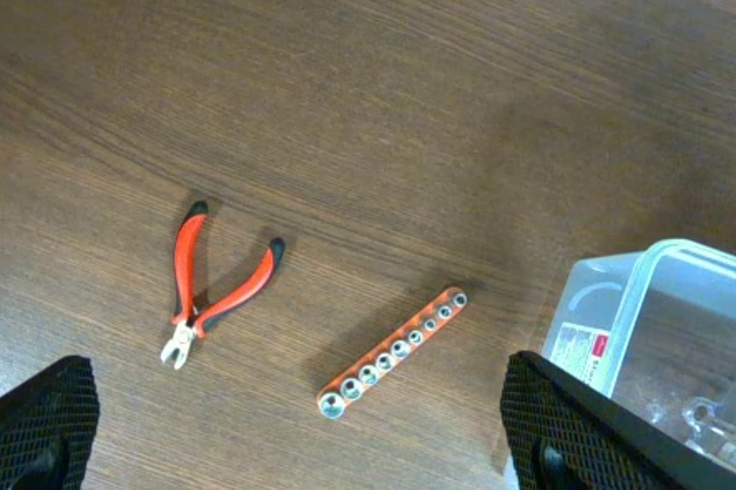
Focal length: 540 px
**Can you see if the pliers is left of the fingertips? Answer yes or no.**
yes

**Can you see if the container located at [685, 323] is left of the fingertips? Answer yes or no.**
no

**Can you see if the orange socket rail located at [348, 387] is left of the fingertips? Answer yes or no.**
no

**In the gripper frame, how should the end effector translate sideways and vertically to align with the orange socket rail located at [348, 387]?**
1.2 inches right, 8.0 inches down

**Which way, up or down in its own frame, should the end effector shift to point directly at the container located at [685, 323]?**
down

